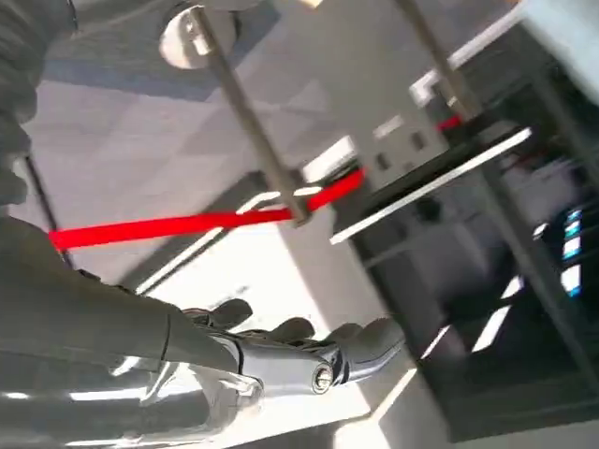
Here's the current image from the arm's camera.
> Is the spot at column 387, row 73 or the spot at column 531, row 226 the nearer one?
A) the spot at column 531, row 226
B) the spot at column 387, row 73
B
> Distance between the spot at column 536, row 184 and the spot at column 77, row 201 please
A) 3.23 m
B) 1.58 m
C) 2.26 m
A
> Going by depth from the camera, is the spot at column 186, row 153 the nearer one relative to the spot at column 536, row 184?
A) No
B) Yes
B
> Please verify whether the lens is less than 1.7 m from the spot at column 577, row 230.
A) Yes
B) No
B
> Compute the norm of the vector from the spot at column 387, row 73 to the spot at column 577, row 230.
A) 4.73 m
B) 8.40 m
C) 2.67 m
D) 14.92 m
C
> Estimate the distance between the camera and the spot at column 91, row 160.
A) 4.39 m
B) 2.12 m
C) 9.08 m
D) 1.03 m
B
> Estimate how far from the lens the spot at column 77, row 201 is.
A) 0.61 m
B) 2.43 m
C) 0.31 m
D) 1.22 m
B
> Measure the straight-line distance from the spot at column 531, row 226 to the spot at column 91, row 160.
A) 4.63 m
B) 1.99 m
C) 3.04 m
C
